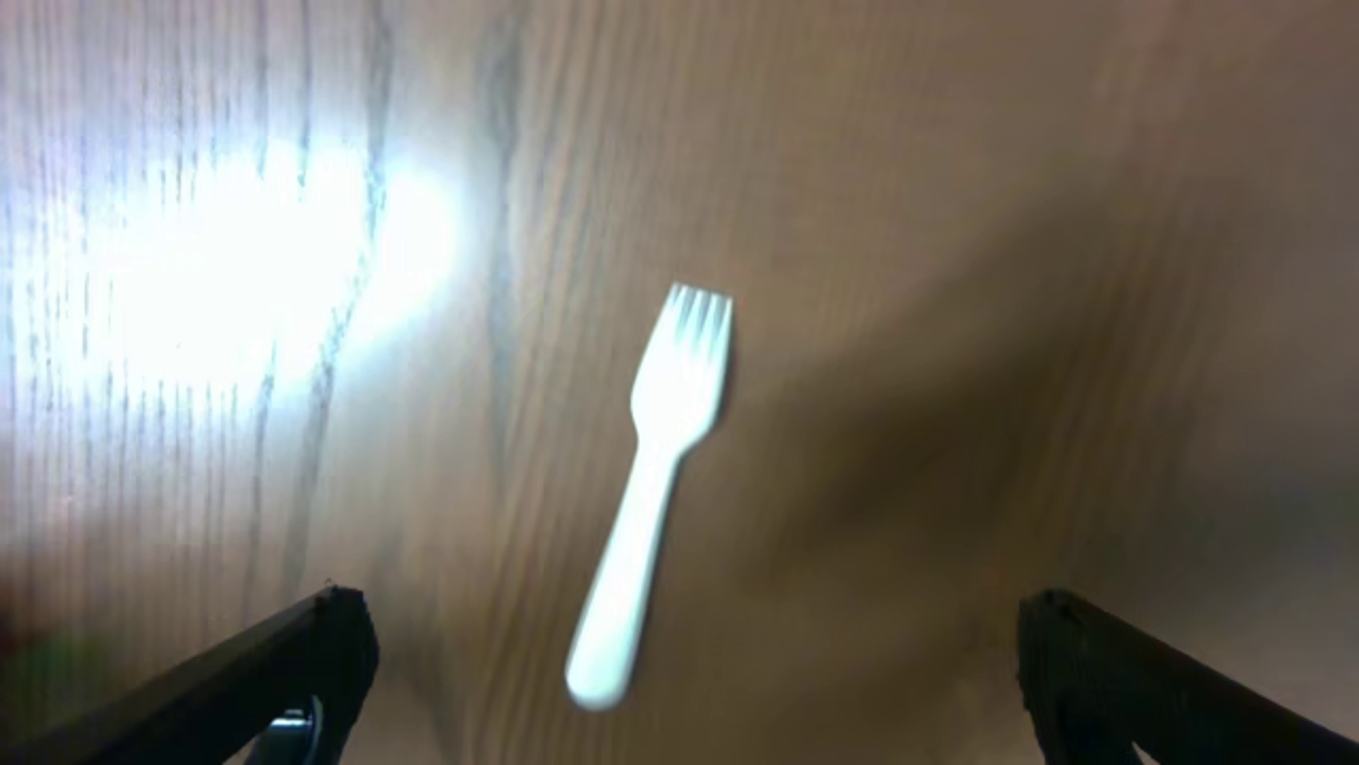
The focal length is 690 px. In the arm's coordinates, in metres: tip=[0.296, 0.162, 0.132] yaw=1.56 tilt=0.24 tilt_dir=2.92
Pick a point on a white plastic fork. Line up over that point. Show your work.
White plastic fork: pixel (676, 389)
Spot straight below the gripper: (658, 390)
Error right in the picture ~ 0.006 m
Error up in the picture ~ 0.000 m
Picture right, in the arm's axes = (cos(yaw), sin(yaw)) = (cos(1.56), sin(1.56)) = (0.011, 1.000)
Picture up, in the arm's axes = (-sin(yaw), cos(yaw)) = (-1.000, 0.011)
Move = error right * picture right + error up * picture up = 0.006 * (0.011, 1.000) + 0.000 * (-1.000, 0.011) = (0.000, 0.006) m
Target = tip + move = (0.296, 0.162) + (0.000, 0.006) = (0.296, 0.168) m
Length of the move = sqrt(0.000**2 + 0.006**2) = 0.006 m
Lined up before the move (within 0.02 m)? 0.006 < 0.02, so yes
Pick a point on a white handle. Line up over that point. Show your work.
White handle: pixel (601, 657)
Spot straight below the gripper: (658, 390)
Error right in the picture ~ -0.021 m
Error up in the picture ~ -0.103 m
Picture right, in the arm's axes = (cos(yaw), sin(yaw)) = (cos(1.56), sin(1.56)) = (0.011, 1.000)
Picture up, in the arm's axes = (-sin(yaw), cos(yaw)) = (-1.000, 0.011)
Move = error right * picture right + error up * picture up = -0.021 * (0.011, 1.000) + (-0.103) * (-1.000, 0.011) = (0.103, -0.022) m
Target = tip + move = (0.296, 0.162) + (0.103, -0.022) = (0.399, 0.140) m
Length of the move = sqrt(0.103**2 + (-0.022)**2) = 0.105 m
Lined up before the move (within 0.02 m)? 0.105 >= 0.02, so no
